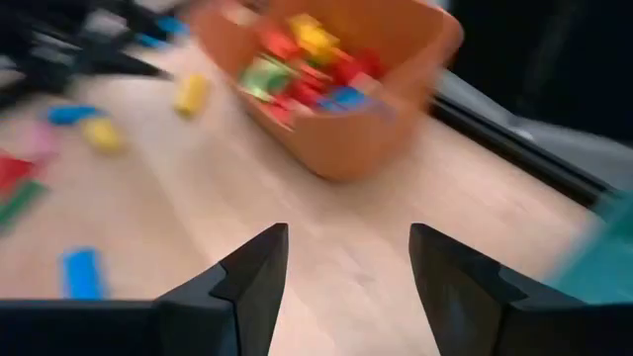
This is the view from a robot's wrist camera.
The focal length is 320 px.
Prompt: If you pull the yellow block at [194, 85] toward the centre of the photo, on which side of it are you, right or left?
Response: right

Prompt: Would a small pan to the right move the blue block at [84, 285] closer to the edge of the picture?
Response: yes

Prompt: If a depth cutoff kept only the closer of the blue block at [84, 285] and the yellow block at [194, 85], would the blue block at [84, 285] be cut out?
Response: no

Prompt: If a grasp were aimed at the exact centre of this view, on which side of the yellow block at [194, 85] would the gripper close, left or right?
Response: right

Prompt: If the camera's near clipping plane were pushed steadily outward, which of the yellow block at [194, 85] or the blue block at [84, 285] would get clipped first?
Response: the blue block

